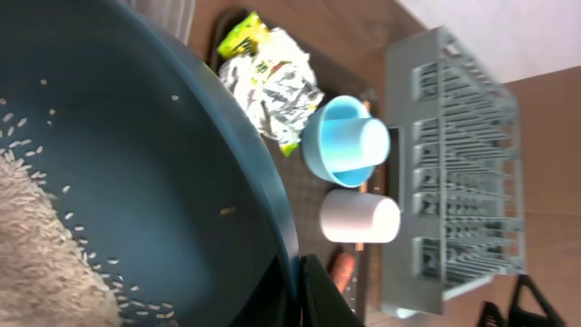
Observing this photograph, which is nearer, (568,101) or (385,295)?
(385,295)

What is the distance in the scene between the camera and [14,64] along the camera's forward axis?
120 millimetres

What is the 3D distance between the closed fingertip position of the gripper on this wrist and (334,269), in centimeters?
32.8

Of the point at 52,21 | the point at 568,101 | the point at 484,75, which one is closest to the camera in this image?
the point at 52,21

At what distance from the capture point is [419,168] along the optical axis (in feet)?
1.571

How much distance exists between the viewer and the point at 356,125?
351mm

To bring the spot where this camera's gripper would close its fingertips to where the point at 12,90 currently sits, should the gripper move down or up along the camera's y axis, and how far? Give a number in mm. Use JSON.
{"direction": "up", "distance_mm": 66}

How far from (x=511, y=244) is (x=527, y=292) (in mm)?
414

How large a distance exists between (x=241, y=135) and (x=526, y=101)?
1103 mm

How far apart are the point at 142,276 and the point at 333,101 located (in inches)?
11.40

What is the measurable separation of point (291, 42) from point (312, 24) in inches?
3.36

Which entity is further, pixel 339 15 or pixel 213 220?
pixel 339 15

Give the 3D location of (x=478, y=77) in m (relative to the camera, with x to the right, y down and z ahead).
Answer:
(0.397, -0.184, 0.623)

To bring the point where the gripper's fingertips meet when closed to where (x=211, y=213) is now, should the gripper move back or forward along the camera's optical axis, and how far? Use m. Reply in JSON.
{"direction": "forward", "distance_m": 0.029}

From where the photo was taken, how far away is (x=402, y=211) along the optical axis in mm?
484

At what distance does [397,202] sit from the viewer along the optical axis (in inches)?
19.42

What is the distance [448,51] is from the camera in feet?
1.752

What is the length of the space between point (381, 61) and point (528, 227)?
2.308 ft

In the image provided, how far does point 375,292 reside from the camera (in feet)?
1.585

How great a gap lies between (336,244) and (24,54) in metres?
0.387

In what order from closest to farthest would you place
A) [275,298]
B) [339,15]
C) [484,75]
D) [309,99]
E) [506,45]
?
[275,298] < [309,99] < [339,15] < [484,75] < [506,45]

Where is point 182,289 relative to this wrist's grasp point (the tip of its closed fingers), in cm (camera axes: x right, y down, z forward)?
(-5.2, 2.7, 4.6)

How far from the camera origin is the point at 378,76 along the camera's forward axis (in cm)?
53.1

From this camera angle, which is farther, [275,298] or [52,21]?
[52,21]

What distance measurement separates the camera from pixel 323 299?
0.063 m

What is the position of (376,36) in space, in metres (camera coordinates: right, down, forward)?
(0.152, -0.232, 0.534)

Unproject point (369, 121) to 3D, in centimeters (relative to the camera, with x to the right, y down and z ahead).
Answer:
(9.0, -5.0, 34.7)
